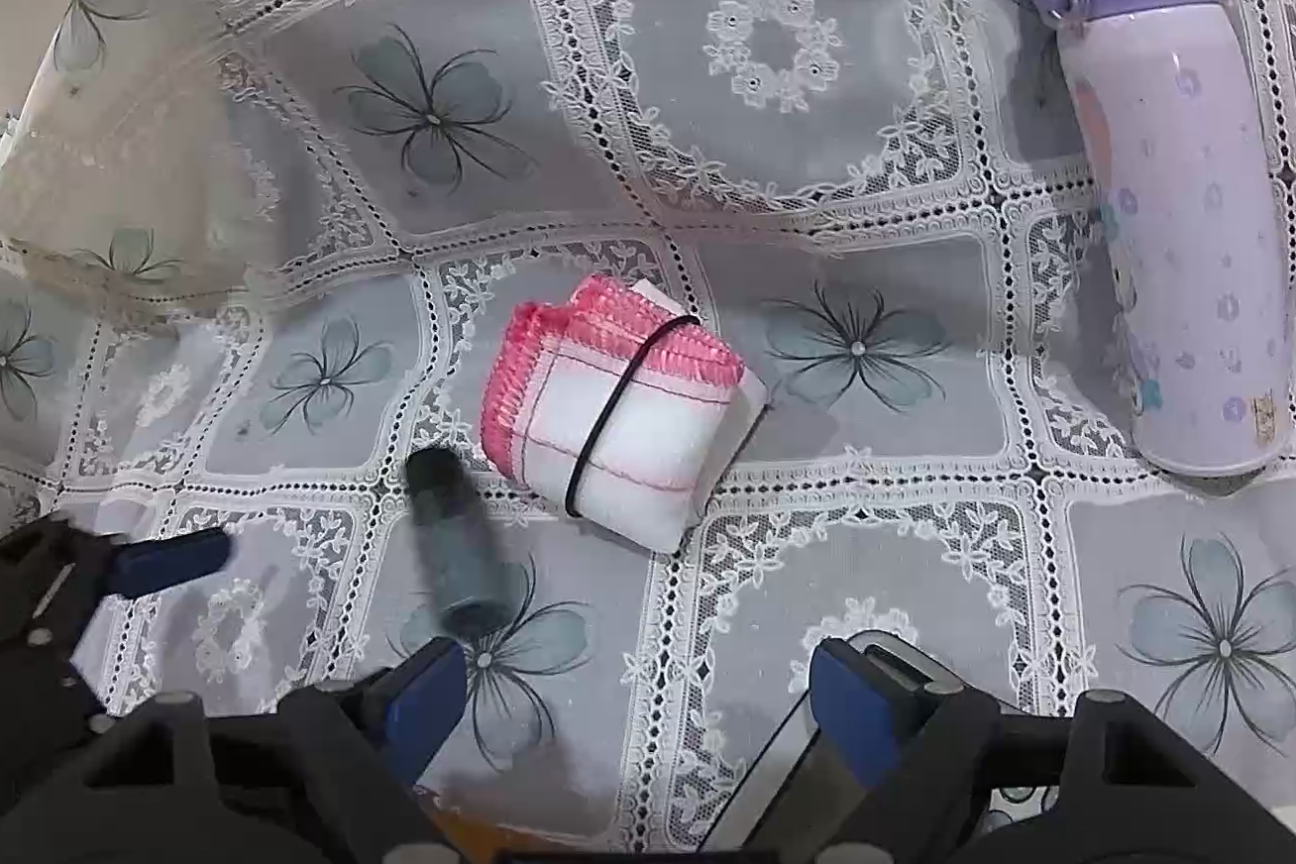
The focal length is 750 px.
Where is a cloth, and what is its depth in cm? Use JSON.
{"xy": [624, 438], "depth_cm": 22.8}
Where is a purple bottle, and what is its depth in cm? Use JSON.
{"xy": [1169, 195], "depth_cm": 16.5}
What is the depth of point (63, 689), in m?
0.150
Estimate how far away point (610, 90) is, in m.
0.216
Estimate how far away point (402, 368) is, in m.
0.329
